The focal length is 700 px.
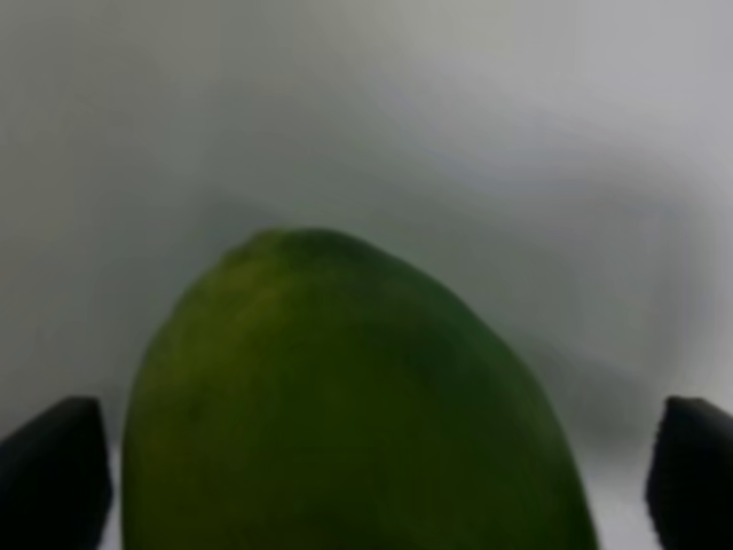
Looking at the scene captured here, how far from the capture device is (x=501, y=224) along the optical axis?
0.121m

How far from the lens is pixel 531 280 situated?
122mm

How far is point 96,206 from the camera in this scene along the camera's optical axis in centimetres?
11.7

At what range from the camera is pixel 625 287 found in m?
0.123

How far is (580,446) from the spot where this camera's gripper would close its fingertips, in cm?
3.5

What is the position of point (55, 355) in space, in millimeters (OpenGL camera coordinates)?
(-52, -13, -117)

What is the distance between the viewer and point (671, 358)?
4.86 inches

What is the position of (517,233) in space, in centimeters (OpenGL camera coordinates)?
(2.6, 0.7, -12.1)

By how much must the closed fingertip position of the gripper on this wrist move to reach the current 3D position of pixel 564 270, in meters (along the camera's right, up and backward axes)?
(0.032, 0.031, -0.002)

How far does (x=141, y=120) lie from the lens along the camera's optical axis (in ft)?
0.384

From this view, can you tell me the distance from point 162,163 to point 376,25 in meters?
0.043

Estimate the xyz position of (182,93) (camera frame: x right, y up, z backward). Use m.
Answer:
(-0.031, 0.031, -0.117)

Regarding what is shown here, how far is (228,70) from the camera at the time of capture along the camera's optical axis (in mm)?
118

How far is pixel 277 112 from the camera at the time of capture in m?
0.119

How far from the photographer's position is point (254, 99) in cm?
11.8

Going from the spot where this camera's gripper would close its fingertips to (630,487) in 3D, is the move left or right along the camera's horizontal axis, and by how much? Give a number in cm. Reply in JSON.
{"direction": "right", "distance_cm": 3.7}

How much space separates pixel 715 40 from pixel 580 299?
5.1cm

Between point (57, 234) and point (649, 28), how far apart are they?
0.107 meters

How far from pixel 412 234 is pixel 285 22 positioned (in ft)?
0.137

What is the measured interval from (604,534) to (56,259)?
0.103 meters

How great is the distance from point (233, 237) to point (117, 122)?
2.7 cm
